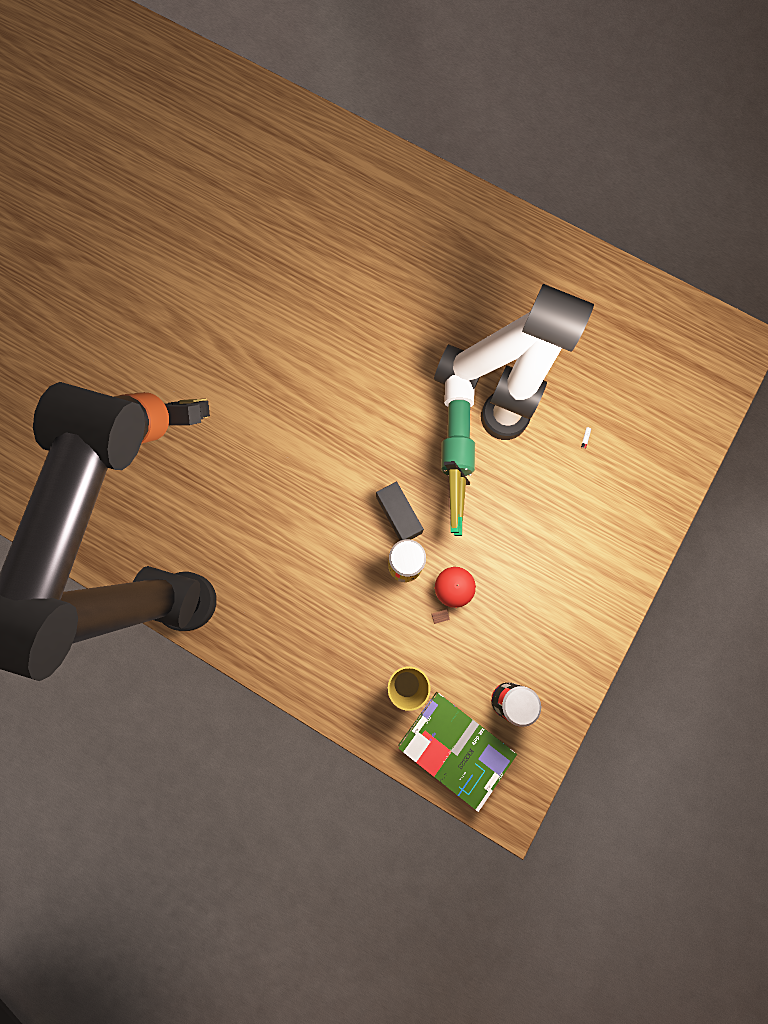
Not the pixel distance, the real one: how far is the book at x=457, y=751 from the box at x=399, y=512 in cm?
=> 45 cm.
What depth would a depth sensor at the camera report for the box at x=399, y=512 in cm?
=> 122 cm.
Report the depth value at the book at x=457, y=751. Use cm.
=> 115 cm.
